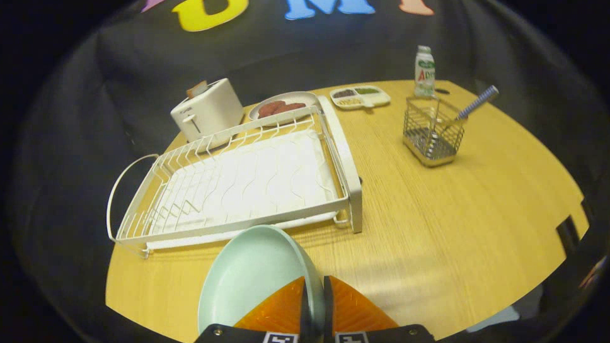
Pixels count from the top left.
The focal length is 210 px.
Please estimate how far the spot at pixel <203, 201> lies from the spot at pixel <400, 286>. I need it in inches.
14.2 inches
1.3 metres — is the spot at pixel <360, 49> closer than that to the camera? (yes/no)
Yes
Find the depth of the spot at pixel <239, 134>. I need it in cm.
53.9 centimetres
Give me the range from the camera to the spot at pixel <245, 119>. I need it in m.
0.624 metres
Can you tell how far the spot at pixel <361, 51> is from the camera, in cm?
68.5 centimetres
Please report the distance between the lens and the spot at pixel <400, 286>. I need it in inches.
6.5 inches
